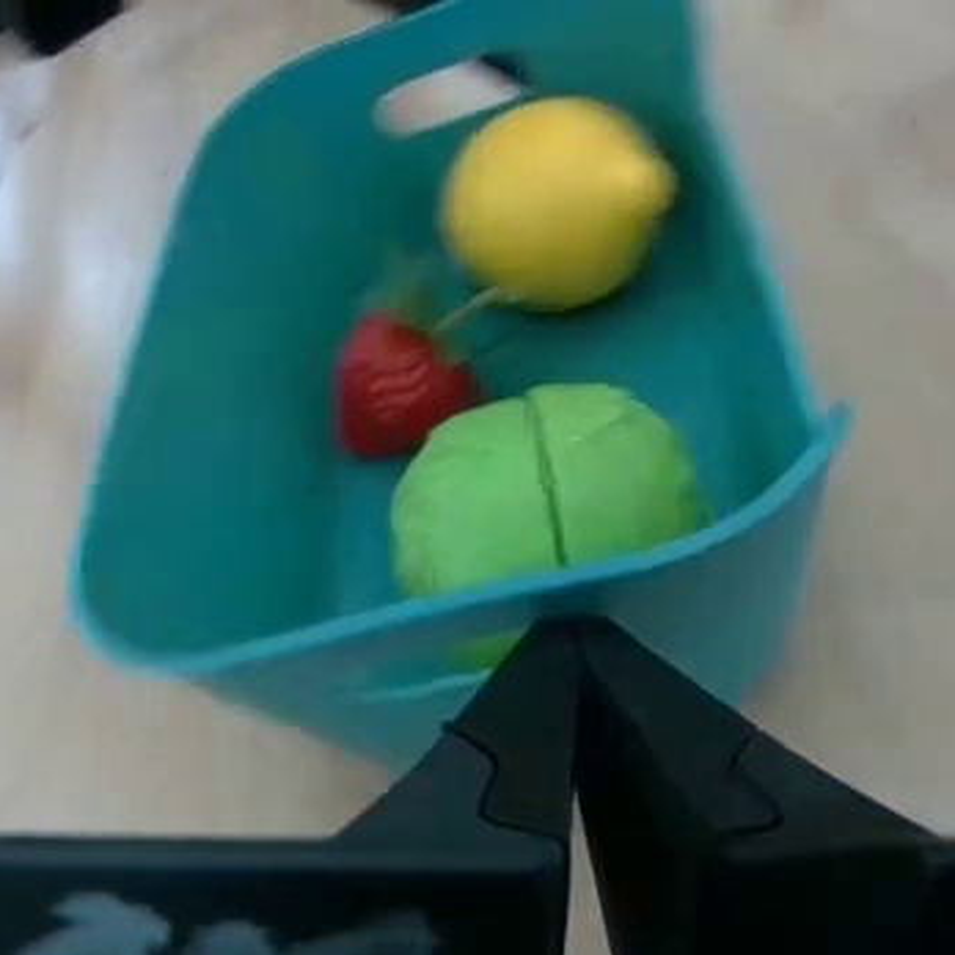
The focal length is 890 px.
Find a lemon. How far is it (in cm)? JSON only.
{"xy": [560, 183], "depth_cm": 17.5}
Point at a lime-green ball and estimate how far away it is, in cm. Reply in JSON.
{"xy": [546, 485], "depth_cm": 13.2}
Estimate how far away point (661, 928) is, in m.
0.069
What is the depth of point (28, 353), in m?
0.293
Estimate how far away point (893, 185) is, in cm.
20.1
